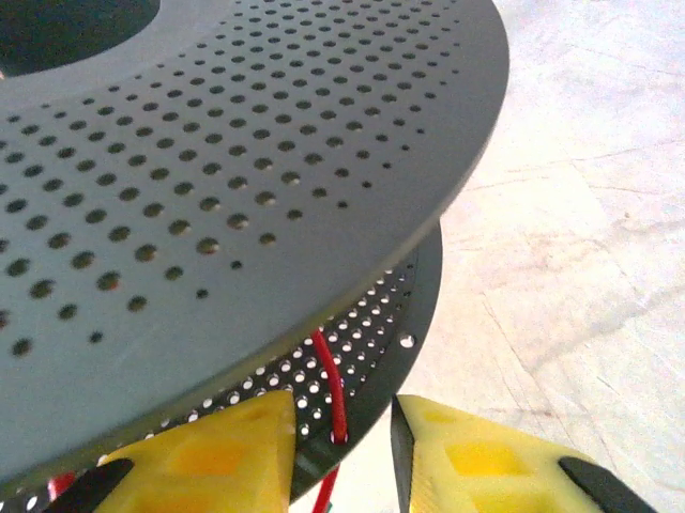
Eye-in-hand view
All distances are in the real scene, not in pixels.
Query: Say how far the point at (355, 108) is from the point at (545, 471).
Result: about 62 mm
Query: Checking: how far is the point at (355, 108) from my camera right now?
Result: about 68 mm
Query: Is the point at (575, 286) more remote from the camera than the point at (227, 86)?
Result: yes
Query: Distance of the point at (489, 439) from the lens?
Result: about 71 mm
